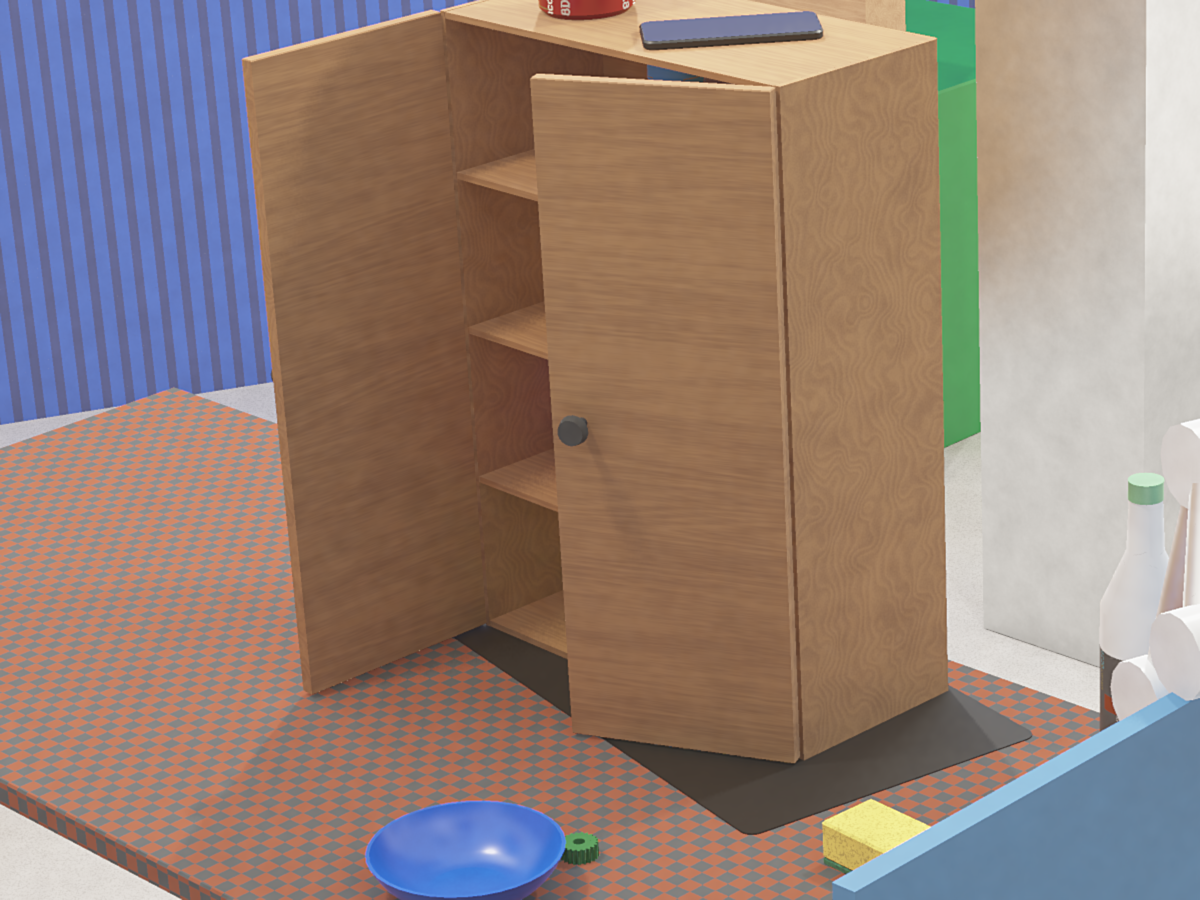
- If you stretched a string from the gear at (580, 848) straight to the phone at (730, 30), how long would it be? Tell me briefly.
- Close to 0.72 m.
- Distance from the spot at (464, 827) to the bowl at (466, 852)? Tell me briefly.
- Looks like 0.02 m.
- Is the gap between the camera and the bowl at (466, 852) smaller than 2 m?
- no
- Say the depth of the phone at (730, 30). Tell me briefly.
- About 2.85 m.
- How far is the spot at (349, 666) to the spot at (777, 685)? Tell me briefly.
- Best guess: 0.46 m.
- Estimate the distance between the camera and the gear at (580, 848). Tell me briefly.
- About 2.77 m from the camera.
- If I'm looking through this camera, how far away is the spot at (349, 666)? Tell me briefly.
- Estimated at 3.13 m.
